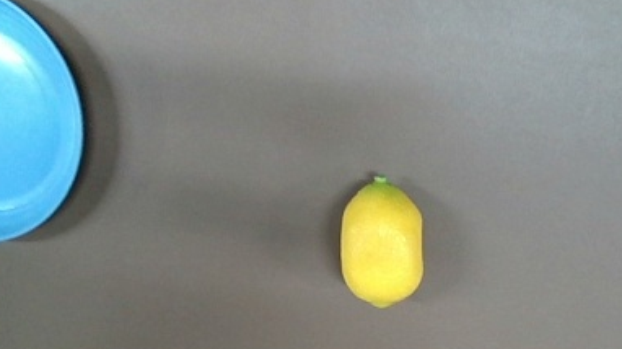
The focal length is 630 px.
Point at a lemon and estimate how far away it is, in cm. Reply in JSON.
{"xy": [381, 225], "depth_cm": 41.8}
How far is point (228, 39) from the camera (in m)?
0.459
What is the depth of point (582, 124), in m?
0.438
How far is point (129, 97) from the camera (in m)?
0.479
